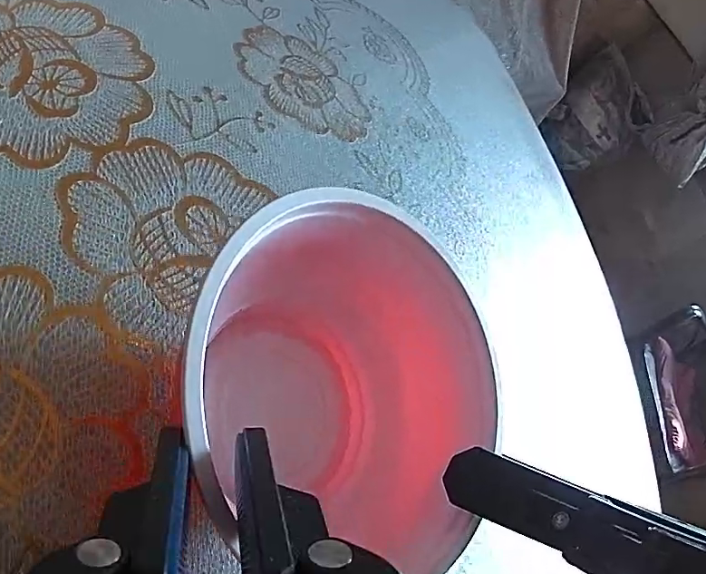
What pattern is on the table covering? It has large flowers outlined in a golden-orange color.
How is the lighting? Bright light overexposes the right side of the table, while the left side is dimmer.
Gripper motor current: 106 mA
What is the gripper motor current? 106 mA
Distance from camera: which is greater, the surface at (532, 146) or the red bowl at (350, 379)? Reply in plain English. The surface at (532, 146), it's more distant.
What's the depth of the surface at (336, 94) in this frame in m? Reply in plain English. I'd say 0.331 metres.
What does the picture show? A robot gripper grasps the rim of an empty red cup or bowl with a white rim, on a table with a floral covering.
